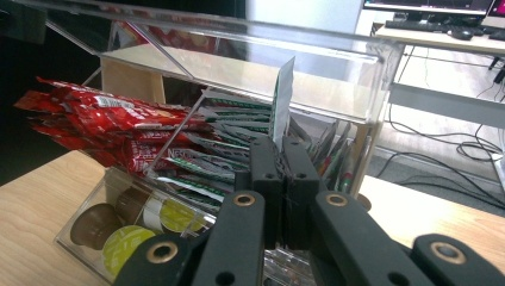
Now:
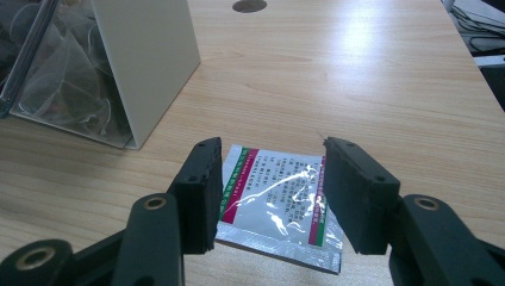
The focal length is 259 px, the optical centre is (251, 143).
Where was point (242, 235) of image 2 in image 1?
out of view
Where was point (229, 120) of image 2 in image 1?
out of view
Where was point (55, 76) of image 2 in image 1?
out of view
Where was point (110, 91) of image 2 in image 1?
out of view
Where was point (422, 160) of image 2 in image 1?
out of view
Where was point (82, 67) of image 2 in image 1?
out of view
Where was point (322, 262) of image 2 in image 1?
out of view
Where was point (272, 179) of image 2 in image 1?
out of view
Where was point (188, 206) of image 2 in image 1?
on the gripper
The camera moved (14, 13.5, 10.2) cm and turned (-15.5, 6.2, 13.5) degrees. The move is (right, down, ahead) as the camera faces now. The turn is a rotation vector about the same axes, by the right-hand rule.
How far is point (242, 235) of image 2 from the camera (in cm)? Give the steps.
Same point in image 1: out of view, so can't triangulate
Estimated depth ≈ 14.8 cm
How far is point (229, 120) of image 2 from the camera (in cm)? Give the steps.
Same point in image 1: out of view, so can't triangulate
Estimated depth ≈ 21.5 cm
